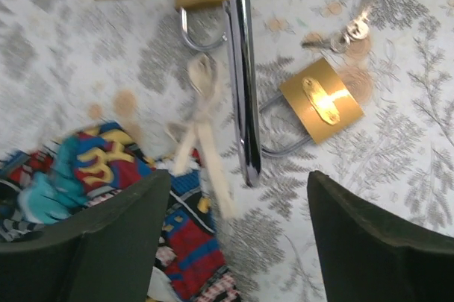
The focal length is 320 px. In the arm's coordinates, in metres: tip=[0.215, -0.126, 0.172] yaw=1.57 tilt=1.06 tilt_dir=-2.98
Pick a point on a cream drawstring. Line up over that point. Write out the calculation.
Cream drawstring: pixel (204, 77)
Where the gripper would land: (285, 183)
Offset right in the image ≈ -0.079 m
Offset up in the image ≈ 0.107 m
Image right, in the arm's axes = (cos(yaw), sin(yaw)) = (cos(1.57), sin(1.57)) = (0.001, 1.000)
Image up, in the arm's axes = (-sin(yaw), cos(yaw)) = (-1.000, 0.001)
Move = offset right × image right + offset up × image up = -0.079 × (0.001, 1.000) + 0.107 × (-1.000, 0.001) = (-0.107, -0.079) m
Target = tip + move = (0.215, -0.126) + (-0.107, -0.079) = (0.108, -0.205) m
Distance to move = √((-0.107)² + (-0.079)²) = 0.133 m
Lined up before the move (within 0.02 m)? 0.133 ≥ 0.02, so no
